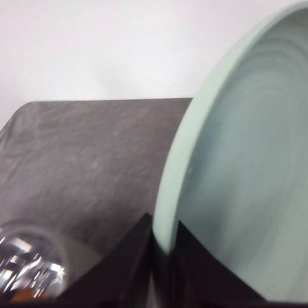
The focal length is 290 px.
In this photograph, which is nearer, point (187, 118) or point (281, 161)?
point (187, 118)

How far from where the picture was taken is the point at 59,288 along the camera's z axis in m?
0.43

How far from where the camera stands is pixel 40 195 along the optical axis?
0.67 m

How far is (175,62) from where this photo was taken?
1.971 feet

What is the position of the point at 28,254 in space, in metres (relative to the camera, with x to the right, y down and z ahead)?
(-0.194, 0.156, 0.455)

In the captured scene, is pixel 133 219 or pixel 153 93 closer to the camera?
pixel 133 219

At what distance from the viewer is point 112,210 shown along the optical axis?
56.0cm

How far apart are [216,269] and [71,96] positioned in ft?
2.71

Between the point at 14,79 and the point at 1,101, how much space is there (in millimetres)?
177

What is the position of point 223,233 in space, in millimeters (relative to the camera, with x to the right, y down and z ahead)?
(37, 43, 157)

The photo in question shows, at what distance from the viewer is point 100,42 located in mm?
633

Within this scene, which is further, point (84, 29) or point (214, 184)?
point (84, 29)

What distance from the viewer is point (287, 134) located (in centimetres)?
17.5

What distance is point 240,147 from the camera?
0.485 ft

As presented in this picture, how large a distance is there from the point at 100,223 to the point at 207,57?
1.245 feet

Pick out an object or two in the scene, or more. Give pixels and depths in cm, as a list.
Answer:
- green plate [262, 167]: 16.8 cm

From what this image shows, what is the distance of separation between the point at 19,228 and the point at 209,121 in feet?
1.27

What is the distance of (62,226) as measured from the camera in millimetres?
586
